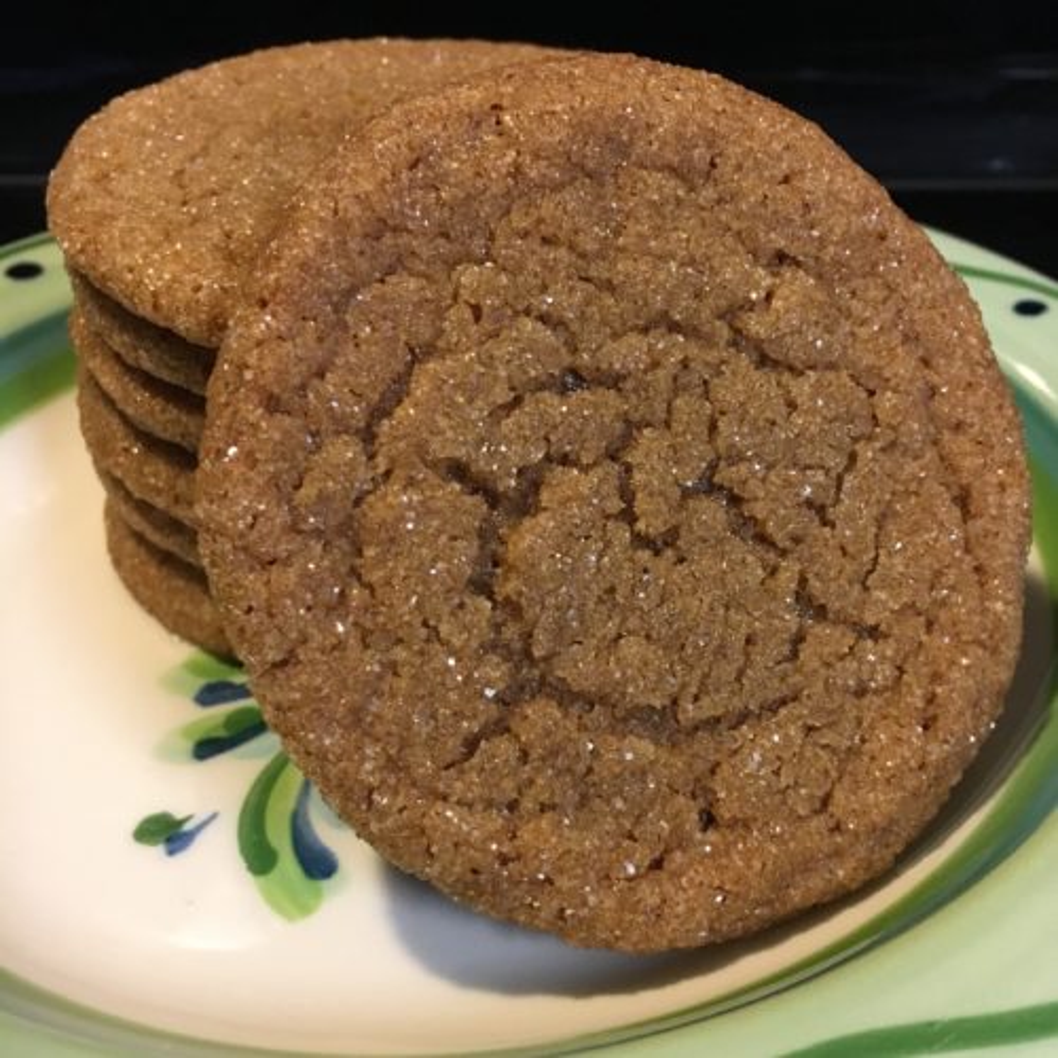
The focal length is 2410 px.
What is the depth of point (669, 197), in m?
0.206
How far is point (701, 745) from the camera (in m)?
0.209
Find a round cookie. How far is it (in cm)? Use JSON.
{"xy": [616, 502], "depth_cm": 20.7}
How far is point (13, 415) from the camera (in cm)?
28.6
